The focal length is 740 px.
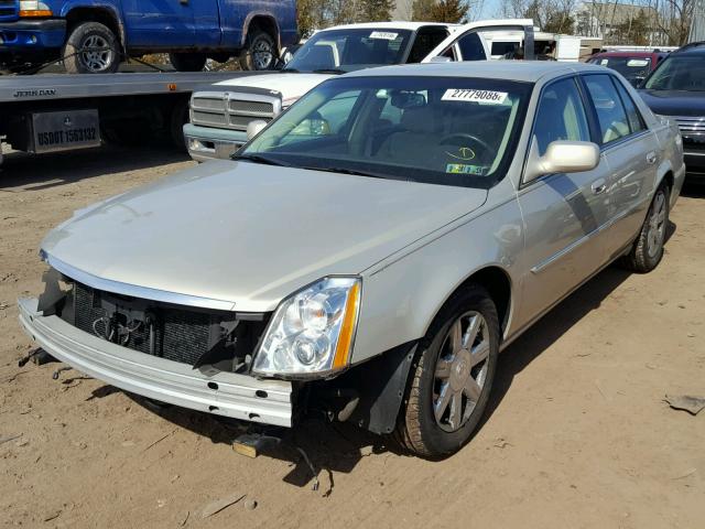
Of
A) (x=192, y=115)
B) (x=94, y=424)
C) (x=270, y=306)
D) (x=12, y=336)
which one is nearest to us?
(x=270, y=306)

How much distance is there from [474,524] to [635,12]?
1491 inches

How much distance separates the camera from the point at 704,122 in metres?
8.23

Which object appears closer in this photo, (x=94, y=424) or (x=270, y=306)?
(x=270, y=306)

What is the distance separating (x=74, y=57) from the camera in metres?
9.52

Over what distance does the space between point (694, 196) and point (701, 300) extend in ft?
13.6

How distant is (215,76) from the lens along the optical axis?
11.1 meters

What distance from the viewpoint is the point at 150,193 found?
3.73 meters

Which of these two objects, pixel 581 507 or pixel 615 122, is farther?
pixel 615 122

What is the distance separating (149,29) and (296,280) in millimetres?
8813

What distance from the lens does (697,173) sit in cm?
848

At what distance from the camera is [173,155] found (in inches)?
456

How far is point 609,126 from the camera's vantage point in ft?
15.7

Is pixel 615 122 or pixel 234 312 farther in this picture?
pixel 615 122

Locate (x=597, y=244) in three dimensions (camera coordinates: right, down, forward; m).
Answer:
(1.44, -0.12, 4.38)

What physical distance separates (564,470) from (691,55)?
8661 millimetres

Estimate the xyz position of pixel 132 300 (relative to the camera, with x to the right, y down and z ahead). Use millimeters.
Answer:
(-840, 137, 2842)

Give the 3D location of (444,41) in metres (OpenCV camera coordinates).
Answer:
(1.13, -2.75, 9.16)

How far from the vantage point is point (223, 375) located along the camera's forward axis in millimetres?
2672

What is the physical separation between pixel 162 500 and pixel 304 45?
7.63 meters

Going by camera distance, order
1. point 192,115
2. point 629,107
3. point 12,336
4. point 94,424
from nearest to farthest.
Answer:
point 94,424
point 12,336
point 629,107
point 192,115

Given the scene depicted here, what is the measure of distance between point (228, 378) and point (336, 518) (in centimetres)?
72

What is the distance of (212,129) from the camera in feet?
28.3
